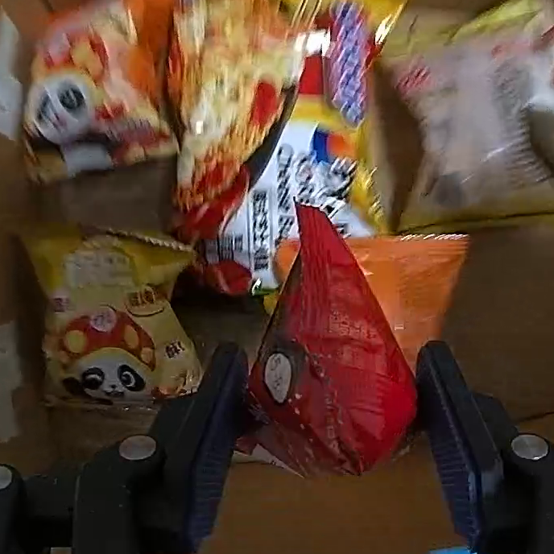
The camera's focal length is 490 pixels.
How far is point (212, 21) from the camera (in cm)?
20.9
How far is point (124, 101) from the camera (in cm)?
18.2
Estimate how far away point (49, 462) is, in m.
0.19
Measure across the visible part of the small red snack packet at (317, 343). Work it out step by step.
Physical size ≈ 3.0 cm
Opposite edges: (268, 330), (410, 368)
Apparent size = √((410 − 268)² + (368 − 330)²) = 147 px
